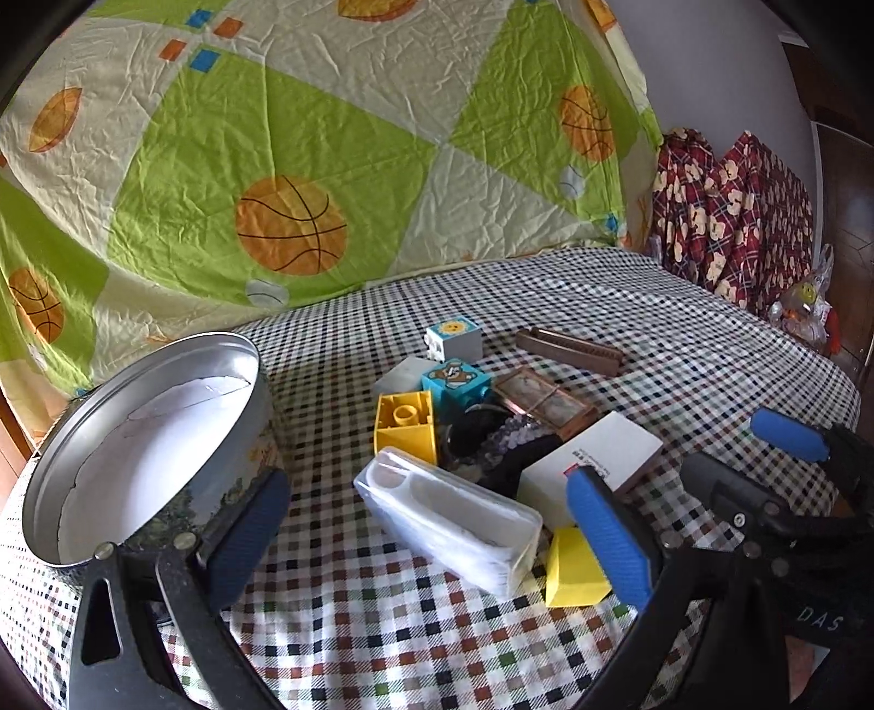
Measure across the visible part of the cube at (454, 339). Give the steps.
Actual span ~ 4.9 cm
Opposite edges: (424, 339), (481, 339)
Span in pixels = 481 - 424 = 57 px
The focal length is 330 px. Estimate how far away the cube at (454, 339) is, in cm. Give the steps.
Distance from the camera = focal length * actual span / span in pixels = 330 * 4.9 / 57 = 28.4 cm
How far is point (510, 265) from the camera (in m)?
0.511
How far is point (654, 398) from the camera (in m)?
0.217
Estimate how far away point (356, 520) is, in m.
0.171
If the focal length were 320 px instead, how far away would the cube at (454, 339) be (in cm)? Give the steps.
Distance from the camera = focal length * actual span / span in pixels = 320 * 4.9 / 57 = 27.5 cm
